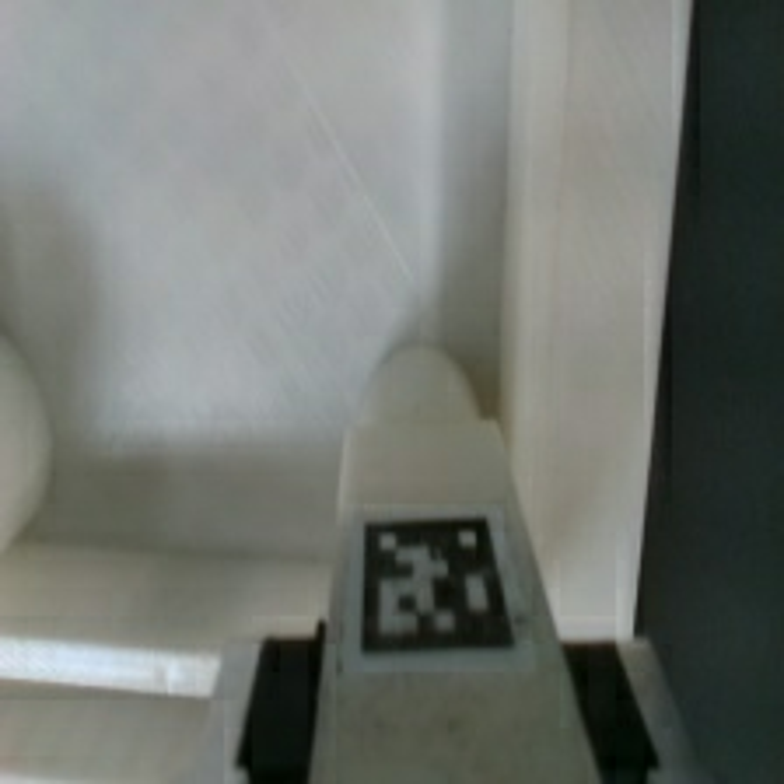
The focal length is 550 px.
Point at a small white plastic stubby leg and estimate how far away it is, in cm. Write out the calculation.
Location: (421, 386)
Edge pixels: (369, 385), (467, 385)
Size in pixels = 467 − 369 = 98 px
Actual size ≈ 2.4 cm
Depth = focal length × actual size / size in pixels = 550 × 2.4 / 98 = 13.5 cm
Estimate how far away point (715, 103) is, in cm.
12.5
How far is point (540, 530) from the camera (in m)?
0.116
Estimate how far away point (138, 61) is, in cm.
12.9
